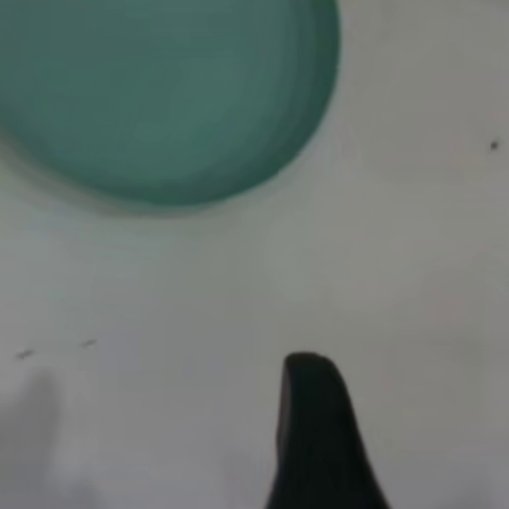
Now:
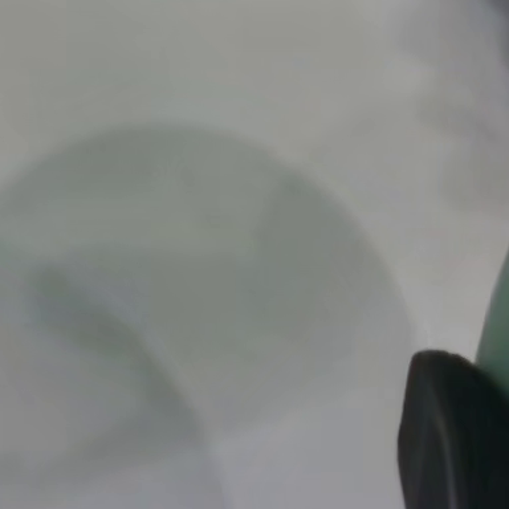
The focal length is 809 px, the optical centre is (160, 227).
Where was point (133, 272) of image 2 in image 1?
out of view
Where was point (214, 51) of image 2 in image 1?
out of view
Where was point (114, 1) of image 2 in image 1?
out of view
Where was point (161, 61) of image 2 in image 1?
out of view
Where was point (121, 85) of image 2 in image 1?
out of view
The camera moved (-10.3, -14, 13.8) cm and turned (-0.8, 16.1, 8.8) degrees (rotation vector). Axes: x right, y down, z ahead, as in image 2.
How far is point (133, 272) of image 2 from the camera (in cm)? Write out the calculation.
Same point in image 1: out of view, so can't triangulate
Depth by eye ≈ 26.7 cm
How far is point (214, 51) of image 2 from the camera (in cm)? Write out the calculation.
Same point in image 1: out of view, so can't triangulate
Depth by eye ≈ 31.2 cm
